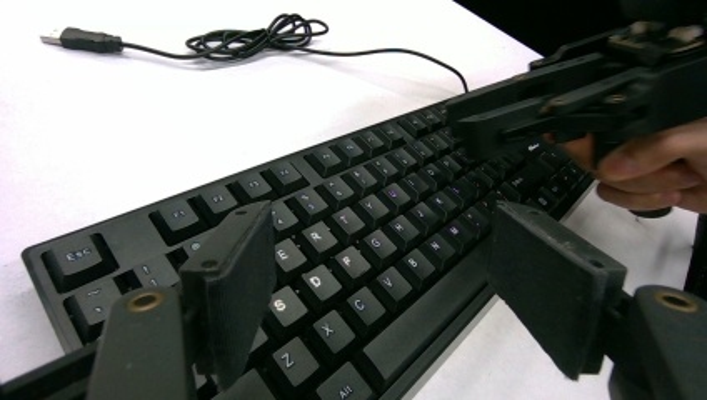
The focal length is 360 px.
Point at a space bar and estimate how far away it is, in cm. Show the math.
Pixel: (384, 359)
Opposite edges: (413, 304), (440, 331)
Apparent size = √((440 - 413)² + (331 - 304)²) = 38 px
True size ≈ 1.6 cm
Depth = focal length × true size / apparent size = 360 × 1.6 / 38 = 15.2 cm
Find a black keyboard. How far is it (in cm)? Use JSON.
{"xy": [384, 195], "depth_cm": 20.3}
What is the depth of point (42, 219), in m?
0.160
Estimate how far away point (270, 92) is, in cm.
27.6
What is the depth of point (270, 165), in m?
0.194
